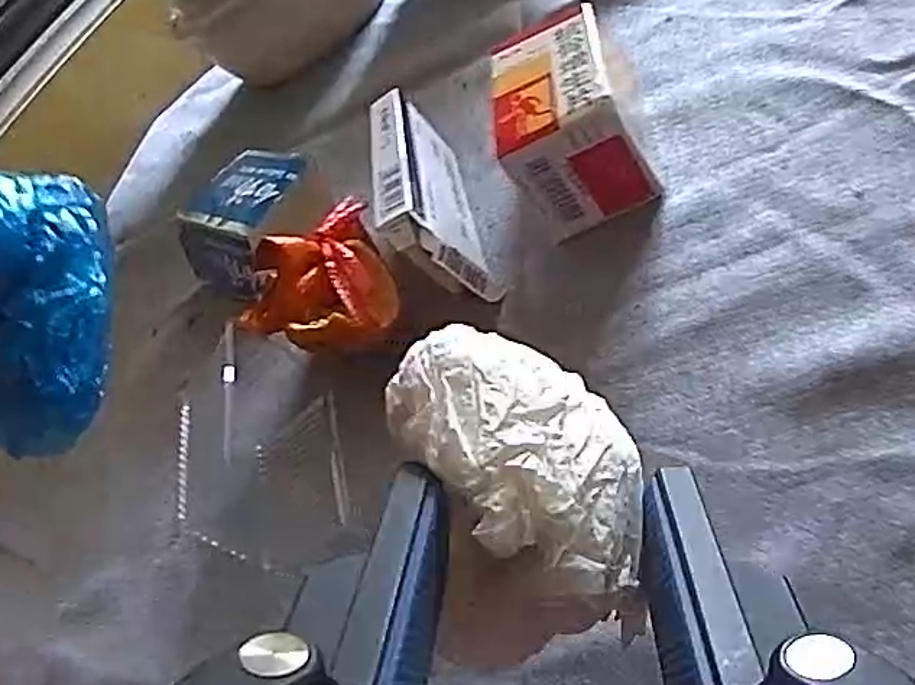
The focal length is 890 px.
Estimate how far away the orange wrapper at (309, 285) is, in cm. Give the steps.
Actual size ≈ 4.9 cm
Edge pixels: (289, 236), (337, 351)
Size in pixels = √((337 - 289)² + (351 - 236)²) = 125 px
Distance from the camera = focal length · actual size / size in pixels = 890 · 4.9 / 125 = 34.9 cm
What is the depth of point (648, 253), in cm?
31.1
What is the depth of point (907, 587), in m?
0.185
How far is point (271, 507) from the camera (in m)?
0.322
